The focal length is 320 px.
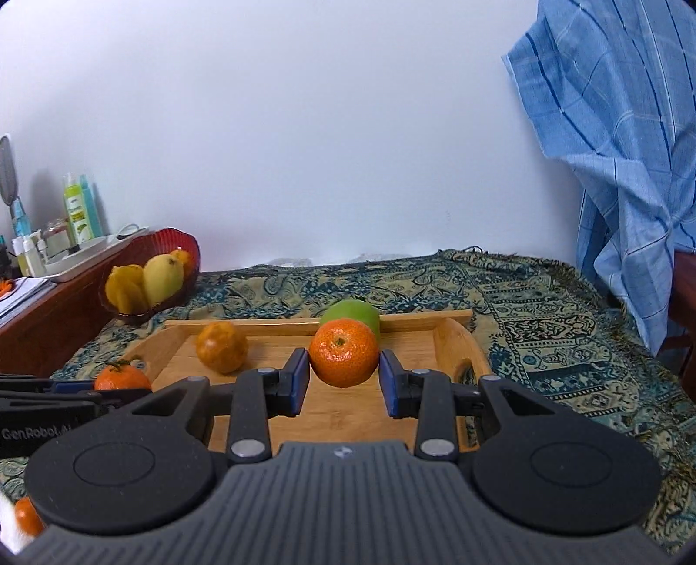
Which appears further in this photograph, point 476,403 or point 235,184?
point 235,184

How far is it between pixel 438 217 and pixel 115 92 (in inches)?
33.86

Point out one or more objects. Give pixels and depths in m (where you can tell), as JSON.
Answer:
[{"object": "tray", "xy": [449, 340], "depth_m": 0.289}, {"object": "green apple", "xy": [367, 314]}]

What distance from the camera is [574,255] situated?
59.0 centimetres

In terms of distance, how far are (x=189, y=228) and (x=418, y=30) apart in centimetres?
66.0

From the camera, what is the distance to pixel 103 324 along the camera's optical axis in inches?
20.61

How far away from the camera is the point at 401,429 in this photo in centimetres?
22.1

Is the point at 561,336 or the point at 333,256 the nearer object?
the point at 561,336

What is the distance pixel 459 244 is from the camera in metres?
0.629

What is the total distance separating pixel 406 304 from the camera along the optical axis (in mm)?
409

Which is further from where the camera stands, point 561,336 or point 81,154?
point 81,154

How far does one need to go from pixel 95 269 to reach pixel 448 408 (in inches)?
27.00

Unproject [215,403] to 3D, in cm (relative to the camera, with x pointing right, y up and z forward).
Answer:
(-3.8, -3.7, 8.6)

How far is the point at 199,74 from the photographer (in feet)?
1.816

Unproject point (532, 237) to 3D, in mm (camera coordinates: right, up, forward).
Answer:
(394, 84, 597)

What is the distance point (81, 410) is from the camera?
97mm

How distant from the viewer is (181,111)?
593mm

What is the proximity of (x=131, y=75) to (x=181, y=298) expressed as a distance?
1.980 feet
